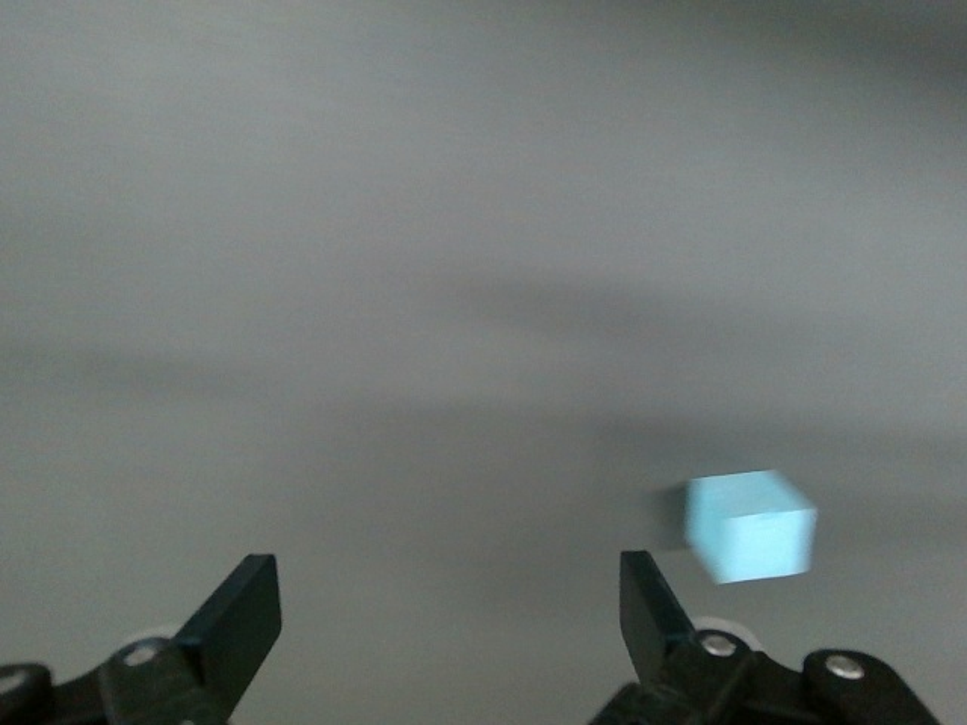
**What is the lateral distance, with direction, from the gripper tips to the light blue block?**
right: 20.7 centimeters

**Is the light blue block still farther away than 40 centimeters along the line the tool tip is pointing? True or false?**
false

